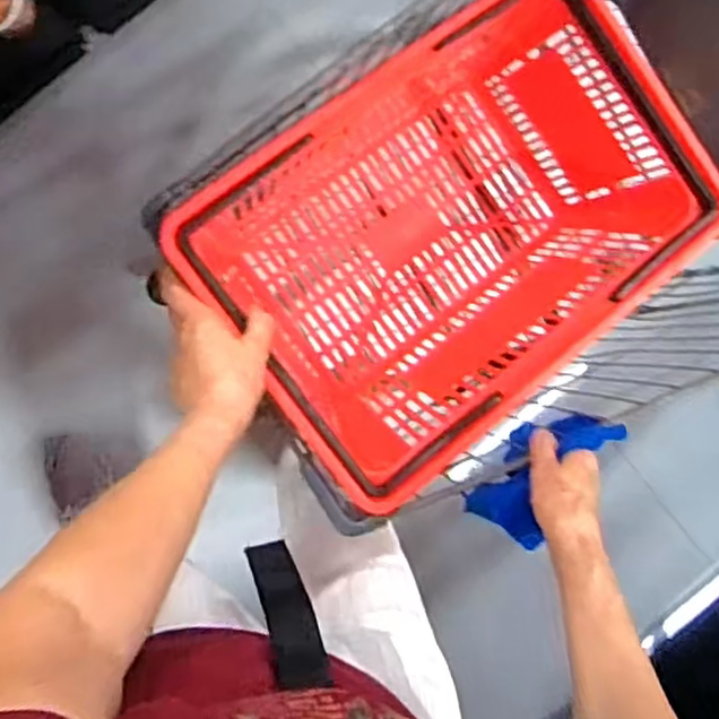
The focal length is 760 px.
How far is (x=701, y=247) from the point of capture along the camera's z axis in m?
0.73

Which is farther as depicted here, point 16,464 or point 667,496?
point 667,496

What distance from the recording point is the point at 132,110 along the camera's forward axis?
1.32 meters

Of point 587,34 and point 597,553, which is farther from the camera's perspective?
point 587,34

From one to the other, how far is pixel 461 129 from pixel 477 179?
2.64 inches

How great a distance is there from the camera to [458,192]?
3.127 ft

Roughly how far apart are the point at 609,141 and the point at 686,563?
974mm

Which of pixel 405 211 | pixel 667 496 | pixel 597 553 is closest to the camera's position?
pixel 597 553

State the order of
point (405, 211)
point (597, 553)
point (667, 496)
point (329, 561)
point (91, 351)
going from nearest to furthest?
point (597, 553), point (329, 561), point (405, 211), point (91, 351), point (667, 496)

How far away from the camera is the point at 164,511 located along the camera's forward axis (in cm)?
49.8

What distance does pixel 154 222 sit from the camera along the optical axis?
0.68 metres

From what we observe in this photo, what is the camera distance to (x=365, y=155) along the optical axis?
36.23 inches

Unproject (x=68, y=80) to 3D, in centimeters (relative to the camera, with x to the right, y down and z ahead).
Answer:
(-49.6, -47.6, 125.4)

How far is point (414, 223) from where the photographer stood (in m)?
0.95

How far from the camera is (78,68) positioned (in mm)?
1249

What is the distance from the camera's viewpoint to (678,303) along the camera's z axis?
903 millimetres

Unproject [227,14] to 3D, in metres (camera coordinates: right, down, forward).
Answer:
(-0.235, -0.614, 1.284)

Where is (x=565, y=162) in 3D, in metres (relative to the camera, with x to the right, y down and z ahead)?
(0.250, -0.239, 0.889)

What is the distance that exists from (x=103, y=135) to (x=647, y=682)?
118.5 cm

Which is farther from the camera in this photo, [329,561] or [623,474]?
[623,474]

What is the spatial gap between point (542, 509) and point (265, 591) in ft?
0.76

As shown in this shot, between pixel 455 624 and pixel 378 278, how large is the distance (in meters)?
0.93

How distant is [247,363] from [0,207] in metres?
0.91
